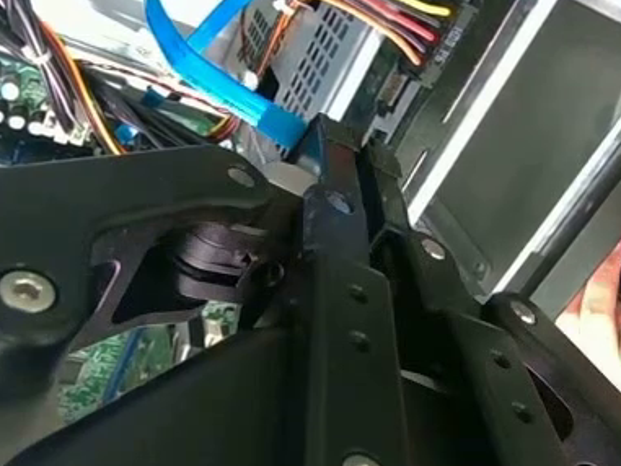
The camera depth at pixel (237, 54) is 28.3cm.
The camera depth at pixel (600, 212) is 20.6cm.
The camera depth at pixel (321, 264) is 9.7cm.
The camera depth at pixel (302, 219) is 11.9cm.
The camera depth at pixel (211, 398) is 7.6cm.
The camera depth at pixel (431, 74) is 17.5cm.
Along the camera's viewing axis, pixel (127, 266) is 9.8cm out.
The distance separating pixel (127, 266) and pixel (211, 398) is roughly 3.0cm.
